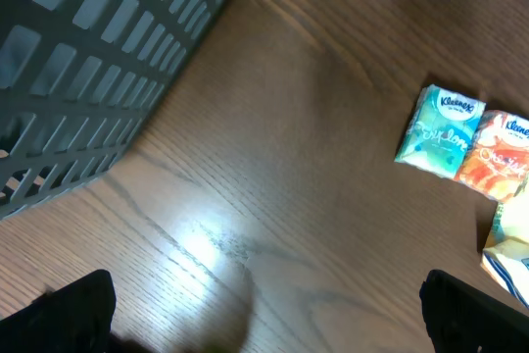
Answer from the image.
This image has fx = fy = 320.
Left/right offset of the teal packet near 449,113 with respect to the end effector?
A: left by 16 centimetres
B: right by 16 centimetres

B

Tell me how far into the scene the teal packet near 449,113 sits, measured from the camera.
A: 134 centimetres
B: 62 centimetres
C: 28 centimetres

C

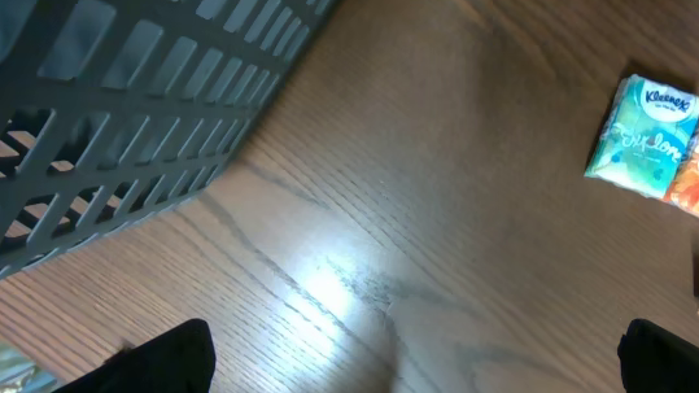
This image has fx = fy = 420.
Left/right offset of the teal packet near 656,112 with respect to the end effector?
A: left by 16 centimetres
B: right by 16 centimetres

B

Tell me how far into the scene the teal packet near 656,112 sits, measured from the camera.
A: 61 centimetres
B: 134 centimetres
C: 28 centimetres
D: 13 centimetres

C

